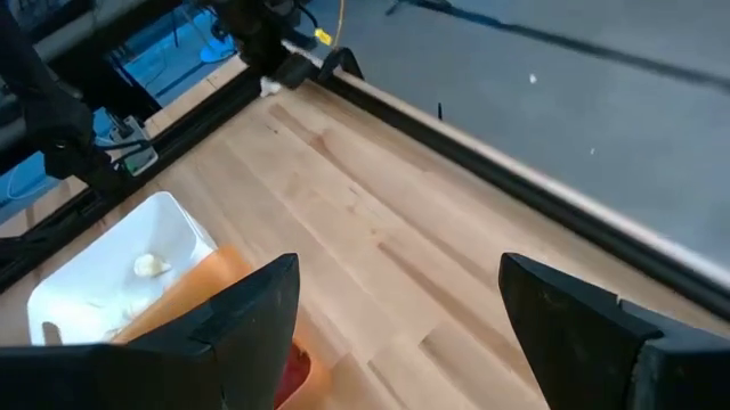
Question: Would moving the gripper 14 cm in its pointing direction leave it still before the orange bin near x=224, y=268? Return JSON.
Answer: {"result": true}

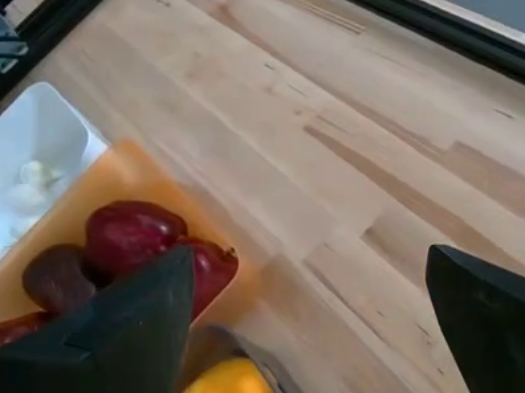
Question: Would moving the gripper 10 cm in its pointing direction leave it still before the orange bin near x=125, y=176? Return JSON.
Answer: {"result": true}

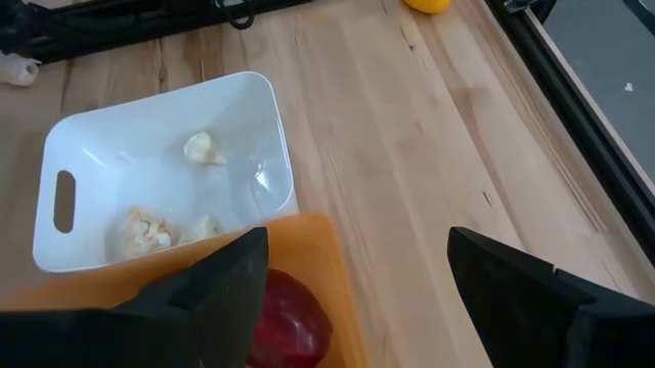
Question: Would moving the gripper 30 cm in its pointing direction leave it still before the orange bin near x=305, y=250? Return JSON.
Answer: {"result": false}

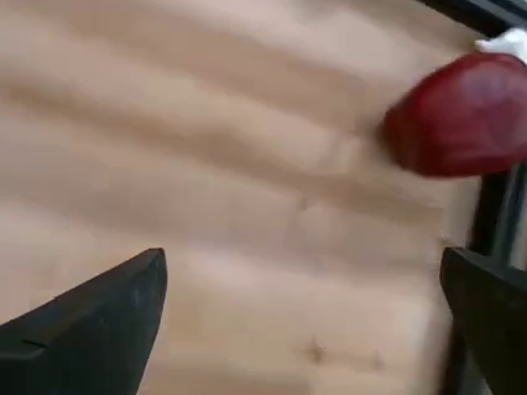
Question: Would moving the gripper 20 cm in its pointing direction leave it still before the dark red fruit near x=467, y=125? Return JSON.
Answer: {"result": false}

